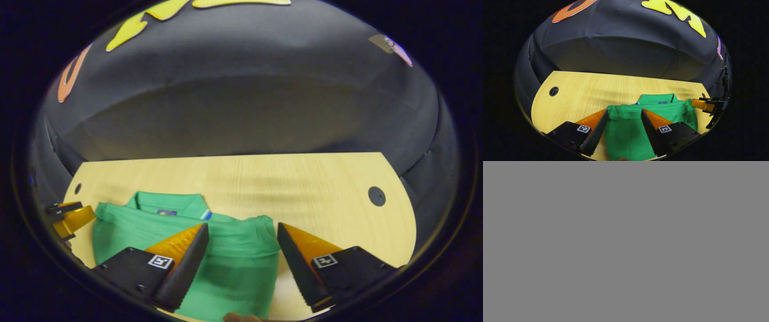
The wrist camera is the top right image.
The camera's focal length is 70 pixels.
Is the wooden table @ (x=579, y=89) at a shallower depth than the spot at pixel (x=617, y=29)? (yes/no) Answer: no
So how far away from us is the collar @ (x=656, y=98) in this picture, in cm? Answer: 22.8 centimeters or so.
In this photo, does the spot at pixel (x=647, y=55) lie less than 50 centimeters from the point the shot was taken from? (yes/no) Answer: yes
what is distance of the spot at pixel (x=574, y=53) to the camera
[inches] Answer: 8.0 inches, roughly.
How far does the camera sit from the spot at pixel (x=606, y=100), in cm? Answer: Roughly 21.2 centimeters from the viewpoint.
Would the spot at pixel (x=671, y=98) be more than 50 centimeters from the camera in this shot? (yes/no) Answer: no
